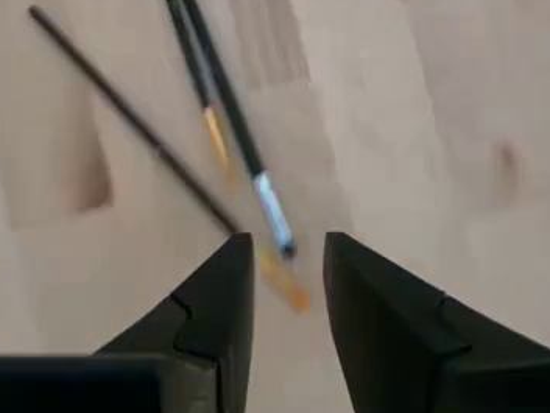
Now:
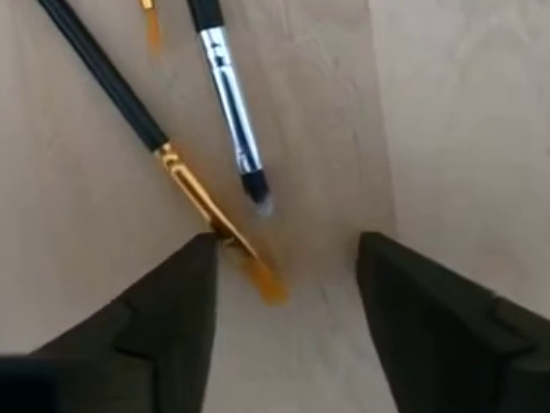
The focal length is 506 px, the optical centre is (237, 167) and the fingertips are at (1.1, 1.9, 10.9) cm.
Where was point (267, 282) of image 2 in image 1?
[297, 300]
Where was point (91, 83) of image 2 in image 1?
[198, 211]
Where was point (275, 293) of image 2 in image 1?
[301, 306]
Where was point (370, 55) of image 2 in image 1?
[336, 179]
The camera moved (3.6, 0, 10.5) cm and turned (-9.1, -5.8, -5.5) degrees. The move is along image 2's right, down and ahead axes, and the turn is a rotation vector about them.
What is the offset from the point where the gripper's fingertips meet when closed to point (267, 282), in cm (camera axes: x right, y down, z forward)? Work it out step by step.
Match in image 1: (297, 300)
Lens distortion: small
With the camera's turn undone = (297, 300) rotated by (9.1, 5.8, 5.5) degrees = (338, 226)
Shift in x = 338 - 267 = 71 px
Pixels from centre = 338 - 237 = 101 px
Depth = (focal length * move right - pixels from centre * move ahead) / shift = (506 * 3.6 - 101 * 10.5) / 71 = (1821.6 - 1060.5) / 71 = 761.1 / 71 = 10.7 cm
Right of the camera = (x - centre x) * depth / focal length = (267 - 237) * 10.7 / 506 = 0.6 cm
Down from the camera = (y - centre y) * depth / focal length = (282 - 167) * 10.7 / 506 = 2.4 cm
Offset = (right, down, depth) - fingertips = (0.6, 2.4, 10.7) - (1.1, 1.9, 10.9) = (-0.5, 0.5, -0.2) cm
Between the fingers? yes
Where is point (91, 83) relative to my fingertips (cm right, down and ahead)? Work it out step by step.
Match in image 1: (198, 211)
Lens distortion: small
With the camera's turn undone = (198, 211) rotated by (9.1, 5.8, 5.5) degrees = (249, 129)
Shift in x = 249 - 91 = 158 px
Pixels from centre = 249 - 237 = 12 px
Depth = (focal length * move right - pixels from centre * move ahead) / shift = (506 * 3.6 - 12 * 10.5) / 158 = (1821.6 - 126) / 158 = 1695.6 / 158 = 10.7 cm
Right of the camera = (x - centre x) * depth / focal length = (91 - 237) * 10.7 / 506 = -3.1 cm
Down from the camera = (y - centre y) * depth / focal length = (83 - 167) * 10.7 / 506 = -1.8 cm
Offset = (right, down, depth) - fingertips = (-3.1, -1.8, 10.7) - (1.1, 1.9, 10.9) = (-4.2, -3.7, -0.2) cm
Between the fingers? no
